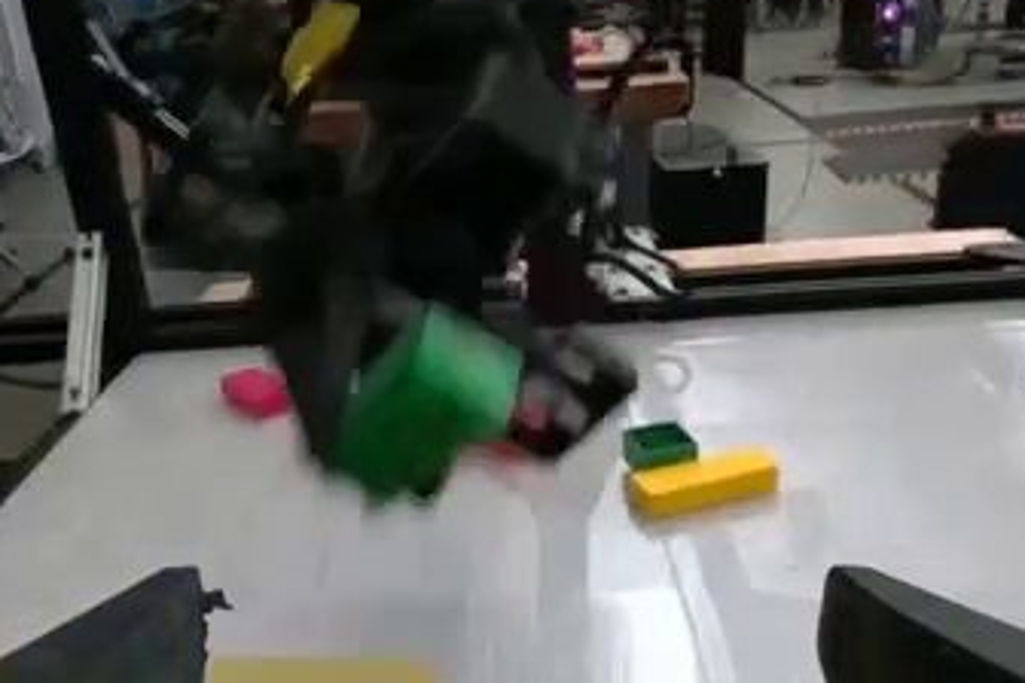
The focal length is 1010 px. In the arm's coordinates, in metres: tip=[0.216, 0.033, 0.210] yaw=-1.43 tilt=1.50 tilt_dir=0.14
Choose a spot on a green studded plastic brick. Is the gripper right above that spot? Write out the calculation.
Green studded plastic brick: at (431, 404)
Going straight down, the gripper lands: below the image
Gap right in the image ≈ -0.007 m
Gap up in the image ≈ 0.164 m
Image right, in the arm's axes = (cos(yaw), sin(yaw)) = (cos(-1.43), sin(-1.43)) = (0.140, -0.990)
Image up, in the arm's axes = (-sin(yaw), cos(yaw)) = (0.990, 0.140)
Move = gap right × image right + gap up × image up = -0.007 × (0.140, -0.990) + 0.164 × (0.990, 0.140) = (0.161, 0.030) m
Goal = tip + move = (0.216, 0.033) + (0.161, 0.030) = (0.377, 0.063) m
Distance to move = √(0.161² + 0.030²) = 0.164 m
Lined up (within 0.02 m)? 0.164 ≥ 0.02, so no
